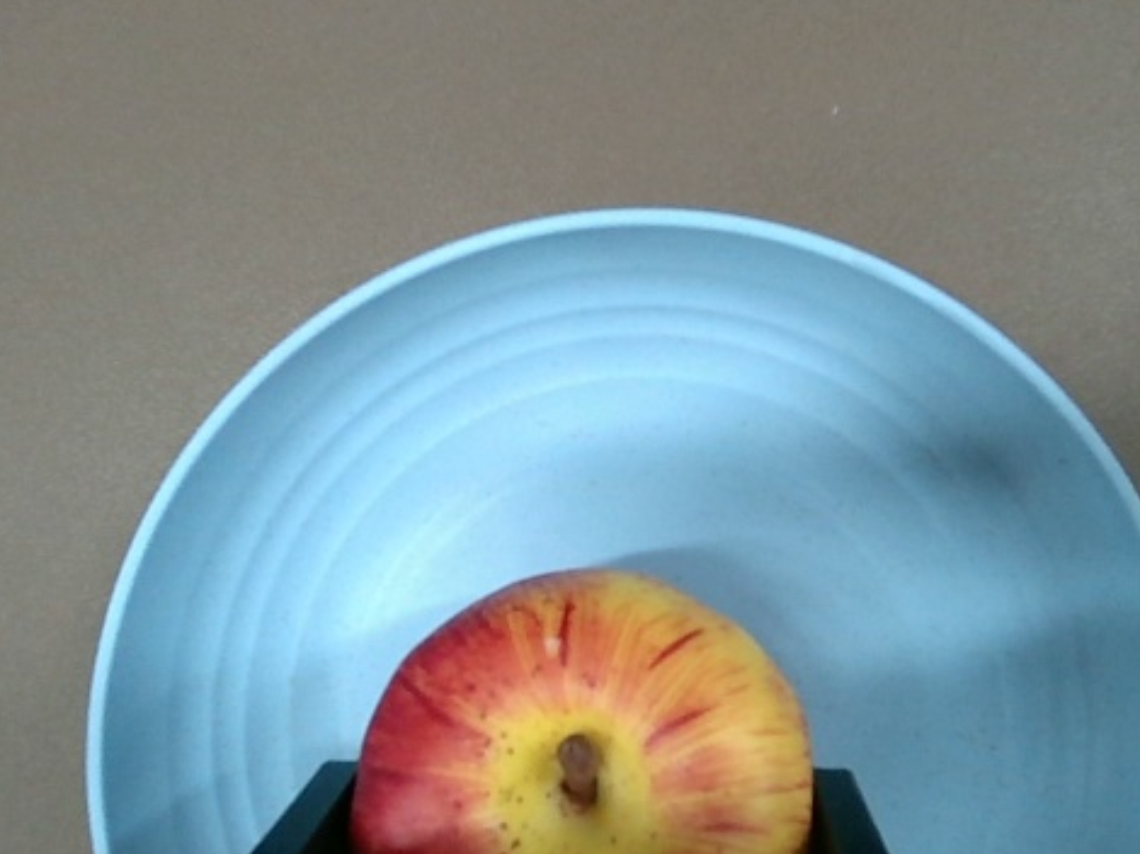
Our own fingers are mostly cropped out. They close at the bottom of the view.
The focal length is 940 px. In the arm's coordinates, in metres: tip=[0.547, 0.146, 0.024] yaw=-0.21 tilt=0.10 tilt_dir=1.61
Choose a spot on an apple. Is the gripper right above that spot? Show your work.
Apple: at (580, 799)
Spot straight below the gripper: (586, 839)
Error right in the picture ≈ 0.003 m
Error up in the picture ≈ 0.019 m
Picture right, in the arm's axes = (cos(yaw), sin(yaw)) = (cos(-0.21), sin(-0.21)) = (0.978, -0.208)
Picture up, in the arm's axes = (-sin(yaw), cos(yaw)) = (0.208, 0.978)
Move = error right · picture right + error up · picture up = 0.003 · (0.978, -0.208) + 0.019 · (0.208, 0.978) = (0.007, 0.018) m
Target = tip + move = (0.547, 0.146) + (0.007, 0.018) = (0.554, 0.164) m
Distance to move = √(0.007² + 0.018²) = 0.019 m
Lined up (within 0.02 m)? 0.019 < 0.02, so yes
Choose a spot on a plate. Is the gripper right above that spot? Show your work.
Plate: at (726, 406)
Spot straight below the gripper: (586, 839)
Error right in the picture ≈ 0.026 m
Error up in the picture ≈ 0.077 m
Picture right, in the arm's axes = (cos(yaw), sin(yaw)) = (cos(-0.21), sin(-0.21)) = (0.978, -0.208)
Picture up, in the arm's axes = (-sin(yaw), cos(yaw)) = (0.208, 0.978)
Move = error right · picture right + error up · picture up = 0.026 · (0.978, -0.208) + 0.077 · (0.208, 0.978) = (0.041, 0.070) m
Target = tip + move = (0.547, 0.146) + (0.041, 0.070) = (0.588, 0.216) m
Distance to move = √(0.041² + 0.070²) = 0.081 m
Lined up (within 0.02 m)? 0.081 ≥ 0.02, so no
